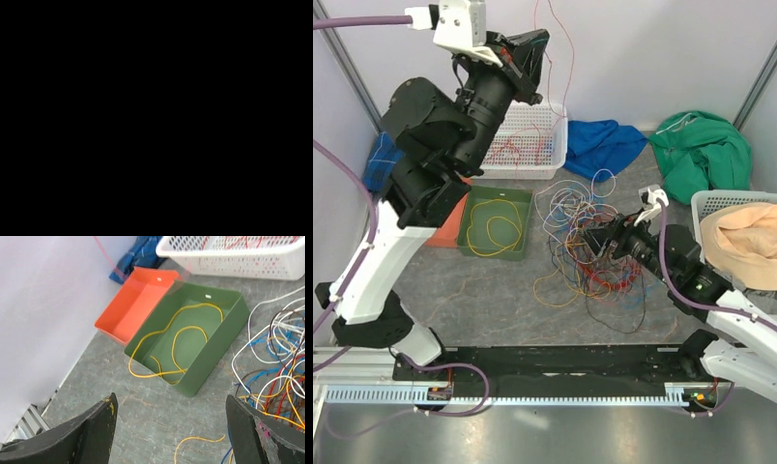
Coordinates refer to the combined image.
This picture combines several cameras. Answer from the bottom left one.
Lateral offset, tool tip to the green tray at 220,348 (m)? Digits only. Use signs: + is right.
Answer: 0.083
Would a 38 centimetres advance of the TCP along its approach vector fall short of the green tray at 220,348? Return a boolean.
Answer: False
